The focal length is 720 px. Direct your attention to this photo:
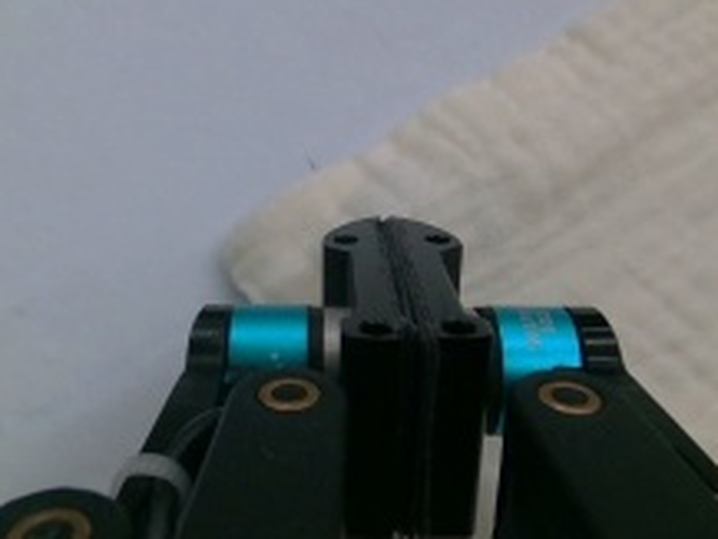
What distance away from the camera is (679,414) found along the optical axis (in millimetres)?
117

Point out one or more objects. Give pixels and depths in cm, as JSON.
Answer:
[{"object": "cream cloth", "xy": [673, 133], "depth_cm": 14.5}]

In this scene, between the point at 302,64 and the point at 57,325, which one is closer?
the point at 57,325

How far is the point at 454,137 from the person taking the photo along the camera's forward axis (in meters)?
0.143

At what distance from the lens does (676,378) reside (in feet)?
0.394

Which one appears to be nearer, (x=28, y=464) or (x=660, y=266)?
(x=28, y=464)

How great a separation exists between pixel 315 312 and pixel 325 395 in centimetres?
1.6

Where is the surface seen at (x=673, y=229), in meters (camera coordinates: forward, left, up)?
(0.134, -0.057, 0.007)

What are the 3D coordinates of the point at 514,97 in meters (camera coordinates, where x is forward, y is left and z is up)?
(0.149, -0.032, 0.035)

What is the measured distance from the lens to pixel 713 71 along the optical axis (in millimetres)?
154

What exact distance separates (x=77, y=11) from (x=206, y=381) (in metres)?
0.115

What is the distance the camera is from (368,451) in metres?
0.081

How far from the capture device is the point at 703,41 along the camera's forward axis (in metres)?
0.159

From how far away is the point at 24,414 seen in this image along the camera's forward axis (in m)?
0.113

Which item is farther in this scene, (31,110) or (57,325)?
(31,110)

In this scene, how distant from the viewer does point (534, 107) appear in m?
0.148

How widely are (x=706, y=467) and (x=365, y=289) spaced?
0.040m

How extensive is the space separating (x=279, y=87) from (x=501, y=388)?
90mm
